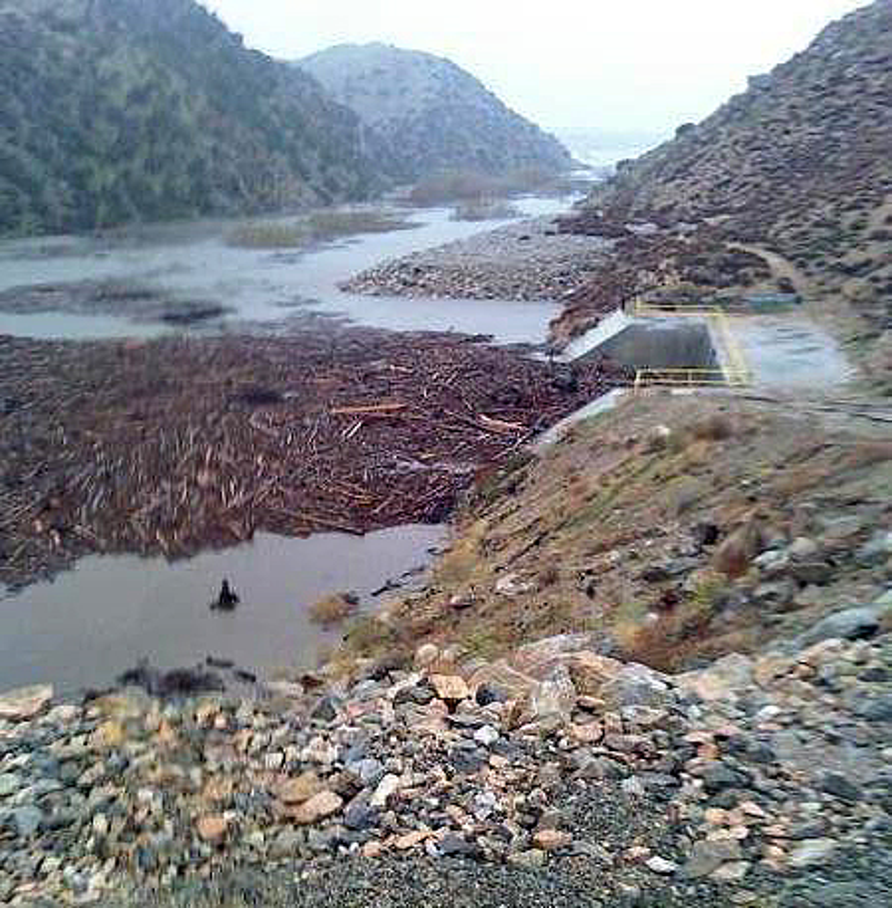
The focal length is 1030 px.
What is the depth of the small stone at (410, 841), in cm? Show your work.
Endpoints: (392, 846), (433, 834)
Actual size ≈ 23.3 cm
Size in pixels = √((433 − 392)² + (846 − 834)²) = 43 px
Distance from the camera = focal length × actual size ÷ size in pixels = 1030 × 23.3 ÷ 43 = 558.1 cm
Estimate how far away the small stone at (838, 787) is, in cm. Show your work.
Endpoints: (821, 779), (861, 796)
Actual size ≈ 23.6 cm
Size in pixels = √((861 − 821)² + (796 − 779)²) = 43 px
Distance from the camera = focal length × actual size ÷ size in pixels = 1030 × 23.6 ÷ 43 = 565.3 cm
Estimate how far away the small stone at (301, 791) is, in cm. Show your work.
Endpoints: (276, 796), (320, 782)
Actual size ≈ 28.2 cm
Size in pixels = √((320 − 276)² + (796 − 782)²) = 46 px
Distance from the camera = focal length × actual size ÷ size in pixels = 1030 × 28.2 ÷ 46 = 631.4 cm
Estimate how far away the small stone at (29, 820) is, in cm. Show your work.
Endpoints: (12, 818), (42, 818)
Actual size ≈ 18.1 cm
Size in pixels = 42 − 12 = 30 px
Distance from the camera = focal length × actual size ÷ size in pixels = 1030 × 18.1 ÷ 30 = 621.4 cm
